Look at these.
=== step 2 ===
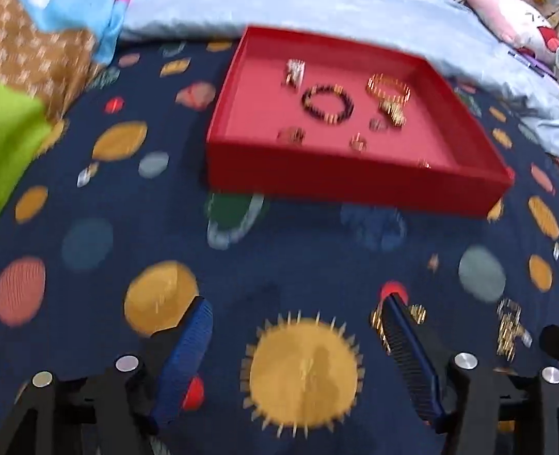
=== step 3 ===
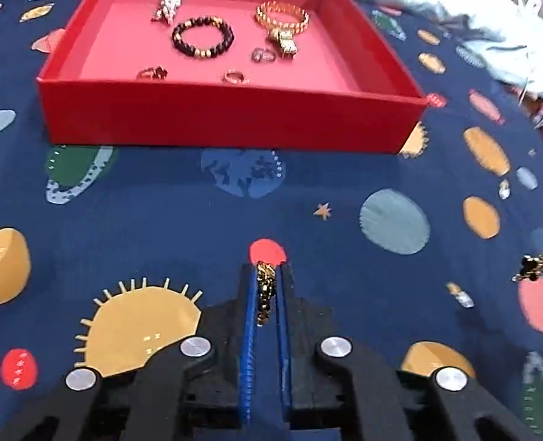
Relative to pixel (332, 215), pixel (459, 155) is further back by 2.6 in.
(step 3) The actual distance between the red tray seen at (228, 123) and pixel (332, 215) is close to 3.2 in.
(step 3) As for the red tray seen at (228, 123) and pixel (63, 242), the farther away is the red tray seen at (228, 123).
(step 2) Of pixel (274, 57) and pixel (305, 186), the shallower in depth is pixel (305, 186).
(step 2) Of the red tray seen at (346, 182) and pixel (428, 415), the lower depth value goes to pixel (428, 415).
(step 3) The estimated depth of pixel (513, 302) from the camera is 8.3 in.
